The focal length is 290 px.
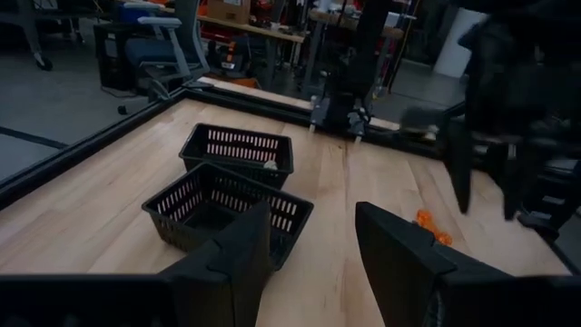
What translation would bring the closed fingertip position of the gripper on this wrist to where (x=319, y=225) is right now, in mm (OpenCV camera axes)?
(26, 62, 296)

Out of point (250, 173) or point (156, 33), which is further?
point (156, 33)

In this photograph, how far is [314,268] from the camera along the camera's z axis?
1.114 ft

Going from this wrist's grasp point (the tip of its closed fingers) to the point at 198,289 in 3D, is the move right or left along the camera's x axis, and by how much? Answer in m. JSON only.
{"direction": "left", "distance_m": 0.023}

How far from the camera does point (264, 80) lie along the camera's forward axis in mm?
3104

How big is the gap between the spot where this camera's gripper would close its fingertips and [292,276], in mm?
238

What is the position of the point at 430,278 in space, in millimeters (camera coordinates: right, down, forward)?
(29, 24, 62)

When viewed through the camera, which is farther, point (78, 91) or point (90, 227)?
point (78, 91)

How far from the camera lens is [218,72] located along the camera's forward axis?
2412mm

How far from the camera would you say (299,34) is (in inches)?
107.60

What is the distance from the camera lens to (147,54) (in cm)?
208.8

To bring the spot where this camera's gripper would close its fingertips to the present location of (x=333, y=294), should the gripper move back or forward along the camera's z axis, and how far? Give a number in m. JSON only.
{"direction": "forward", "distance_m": 0.205}

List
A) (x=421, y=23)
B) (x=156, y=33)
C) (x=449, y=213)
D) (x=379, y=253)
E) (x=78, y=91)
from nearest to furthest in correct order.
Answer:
(x=379, y=253), (x=449, y=213), (x=156, y=33), (x=78, y=91), (x=421, y=23)

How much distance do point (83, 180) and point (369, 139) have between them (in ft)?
1.790

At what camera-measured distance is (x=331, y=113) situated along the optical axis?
665 millimetres

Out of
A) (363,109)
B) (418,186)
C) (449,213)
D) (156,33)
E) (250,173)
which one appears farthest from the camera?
(156,33)

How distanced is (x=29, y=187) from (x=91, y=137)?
12.1 centimetres

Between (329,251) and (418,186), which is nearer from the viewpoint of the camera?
(329,251)

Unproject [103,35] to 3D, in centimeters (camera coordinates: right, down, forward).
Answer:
(-167.4, -115.8, 257.9)

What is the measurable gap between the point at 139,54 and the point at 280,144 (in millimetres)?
2059

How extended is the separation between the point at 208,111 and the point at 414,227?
0.637 m

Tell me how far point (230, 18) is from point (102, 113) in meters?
1.327

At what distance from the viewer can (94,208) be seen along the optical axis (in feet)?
1.156

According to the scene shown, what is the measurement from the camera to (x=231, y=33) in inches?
107.08

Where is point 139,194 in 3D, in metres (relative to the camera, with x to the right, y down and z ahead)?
(-0.204, 0.038, 0.389)

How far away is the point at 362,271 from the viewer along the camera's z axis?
0.350 m

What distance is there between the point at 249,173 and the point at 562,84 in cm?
33.6
